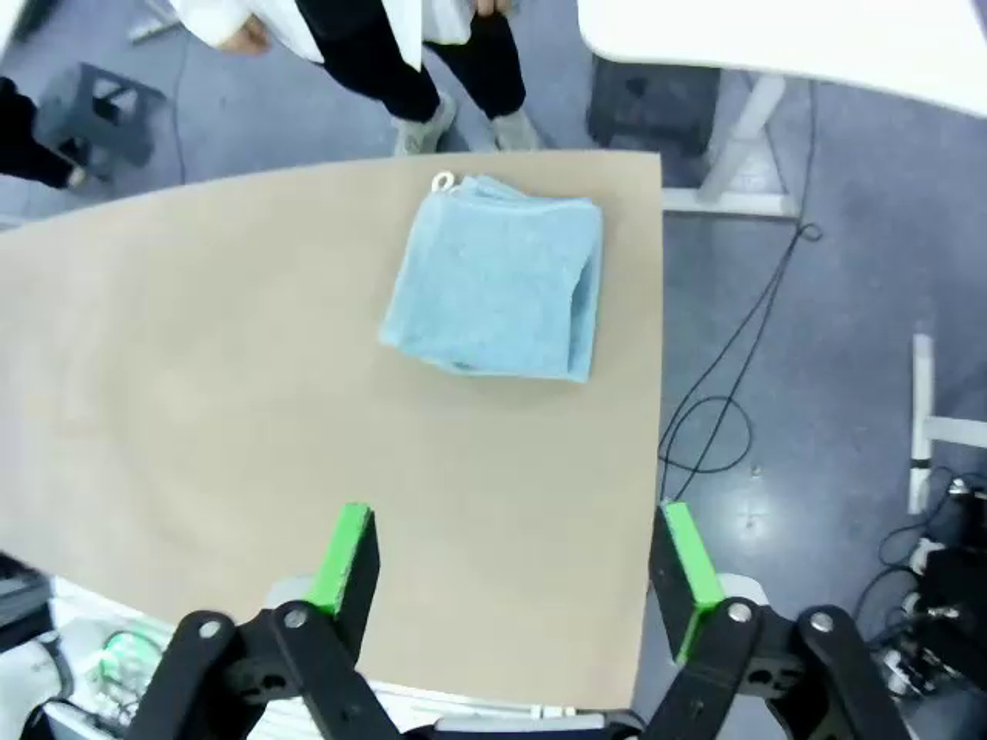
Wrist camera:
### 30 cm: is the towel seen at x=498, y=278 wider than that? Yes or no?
no

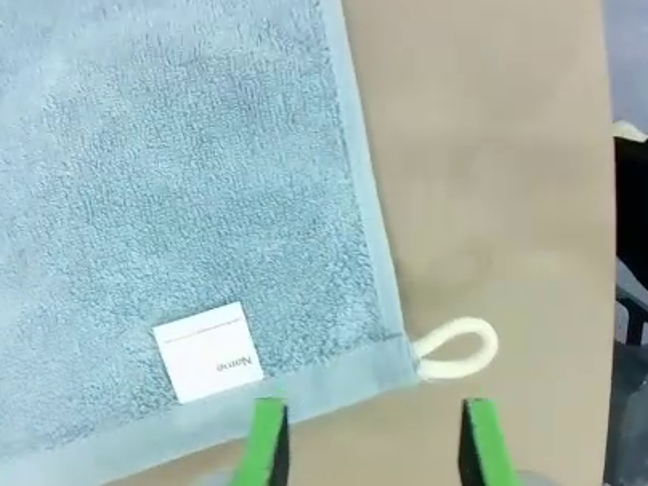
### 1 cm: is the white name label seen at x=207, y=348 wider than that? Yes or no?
yes

